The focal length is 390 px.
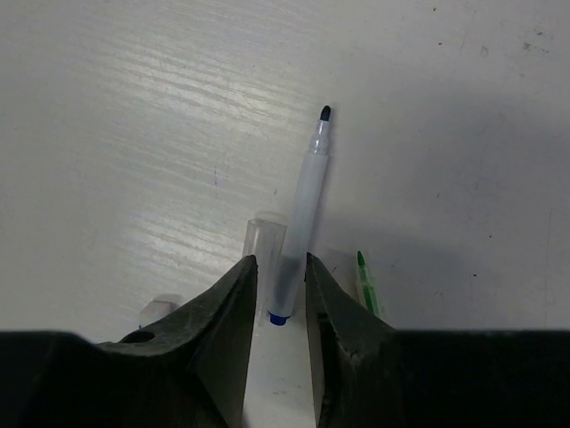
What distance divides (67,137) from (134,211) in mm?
40

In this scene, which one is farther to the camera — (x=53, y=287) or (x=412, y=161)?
(x=53, y=287)

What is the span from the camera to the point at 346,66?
0.462ft

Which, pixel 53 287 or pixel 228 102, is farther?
pixel 53 287

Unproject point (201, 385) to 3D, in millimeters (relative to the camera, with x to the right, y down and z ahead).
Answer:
(-15, 30, 68)

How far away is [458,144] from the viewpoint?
0.463ft

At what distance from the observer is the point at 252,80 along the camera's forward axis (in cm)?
14.6

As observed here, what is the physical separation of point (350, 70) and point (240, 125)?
4.5 centimetres

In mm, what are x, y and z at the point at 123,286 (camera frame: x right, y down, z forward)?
(-71, 32, 170)

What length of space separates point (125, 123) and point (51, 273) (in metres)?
0.077

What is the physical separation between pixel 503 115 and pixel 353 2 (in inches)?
2.63

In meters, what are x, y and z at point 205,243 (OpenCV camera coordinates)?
(-0.033, 0.012, 0.162)

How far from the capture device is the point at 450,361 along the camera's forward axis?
0.109 ft

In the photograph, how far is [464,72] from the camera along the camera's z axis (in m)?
0.136

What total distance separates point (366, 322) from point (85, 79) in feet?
0.462

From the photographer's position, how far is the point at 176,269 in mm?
166

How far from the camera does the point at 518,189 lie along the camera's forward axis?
0.465 ft

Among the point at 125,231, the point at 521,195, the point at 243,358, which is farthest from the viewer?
the point at 125,231

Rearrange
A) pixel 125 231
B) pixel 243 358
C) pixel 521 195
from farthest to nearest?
1. pixel 125 231
2. pixel 521 195
3. pixel 243 358

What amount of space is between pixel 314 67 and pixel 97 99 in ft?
0.283

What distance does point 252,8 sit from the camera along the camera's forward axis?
0.141 m

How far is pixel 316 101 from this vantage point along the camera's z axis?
145 millimetres

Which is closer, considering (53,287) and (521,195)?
(521,195)
